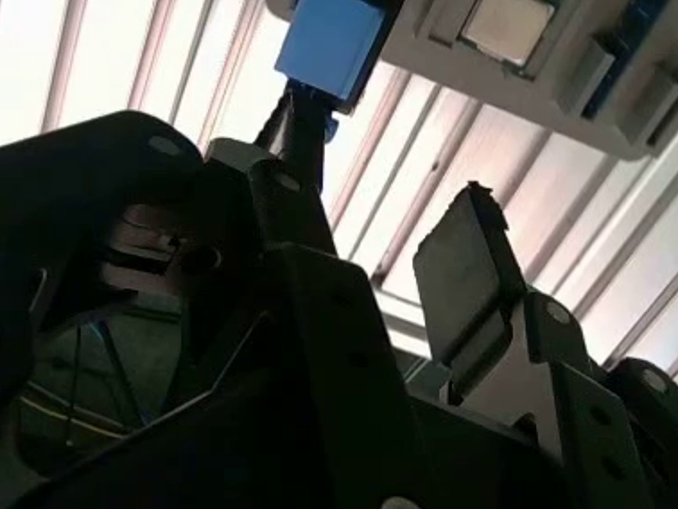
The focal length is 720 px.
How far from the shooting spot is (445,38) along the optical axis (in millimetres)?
322

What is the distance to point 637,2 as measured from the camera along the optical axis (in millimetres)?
311

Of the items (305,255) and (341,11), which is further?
(341,11)

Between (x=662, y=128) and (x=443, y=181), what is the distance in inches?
4.38

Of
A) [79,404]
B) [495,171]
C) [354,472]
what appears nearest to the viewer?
[354,472]

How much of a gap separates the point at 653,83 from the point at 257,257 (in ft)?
0.96

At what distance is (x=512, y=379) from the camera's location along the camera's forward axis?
10.9 cm

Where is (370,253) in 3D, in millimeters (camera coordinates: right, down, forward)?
(18, -1, 413)

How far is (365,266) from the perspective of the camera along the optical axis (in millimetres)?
418

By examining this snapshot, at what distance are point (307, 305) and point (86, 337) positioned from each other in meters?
1.51

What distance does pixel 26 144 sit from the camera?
9.3cm

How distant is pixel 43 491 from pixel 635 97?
1.114ft

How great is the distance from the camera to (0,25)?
1.137 ft

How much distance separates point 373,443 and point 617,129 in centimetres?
32.2

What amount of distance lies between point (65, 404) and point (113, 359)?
20.9 centimetres

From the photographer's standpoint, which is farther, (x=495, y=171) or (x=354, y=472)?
(x=495, y=171)

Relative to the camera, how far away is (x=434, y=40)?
1.050 ft

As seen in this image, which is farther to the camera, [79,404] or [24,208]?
[79,404]

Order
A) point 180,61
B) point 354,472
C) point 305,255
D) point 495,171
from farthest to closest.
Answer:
1. point 495,171
2. point 180,61
3. point 305,255
4. point 354,472

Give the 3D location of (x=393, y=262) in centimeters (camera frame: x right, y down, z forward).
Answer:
(3.2, 0.4, 41.7)

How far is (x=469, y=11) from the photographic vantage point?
1.046 feet

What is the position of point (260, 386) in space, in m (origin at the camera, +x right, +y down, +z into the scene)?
(-0.009, 0.015, 0.083)

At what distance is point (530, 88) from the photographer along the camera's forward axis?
0.34 metres
